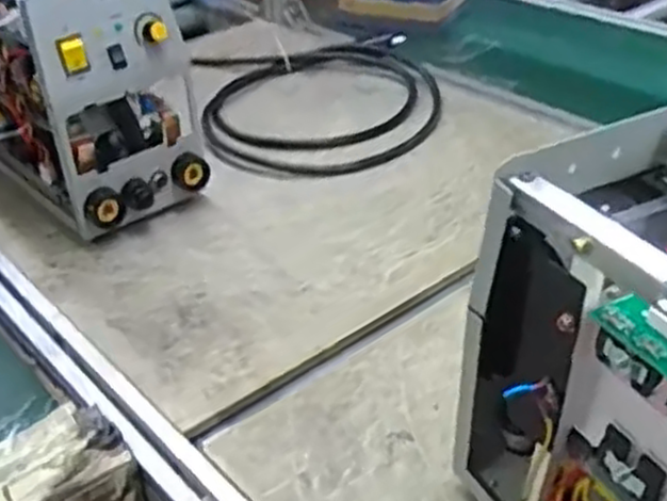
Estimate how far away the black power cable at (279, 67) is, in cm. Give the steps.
Edges: (201, 126), (442, 98)
Physical size ~ 30.8 cm
Size in pixels = sqrt((442 - 201)**2 + (126 - 98)**2) = 243 px
Focal length ~ 790 px
Distance = focal length * physical size / size in pixels = 790 * 30.8 / 243 = 100.1 cm
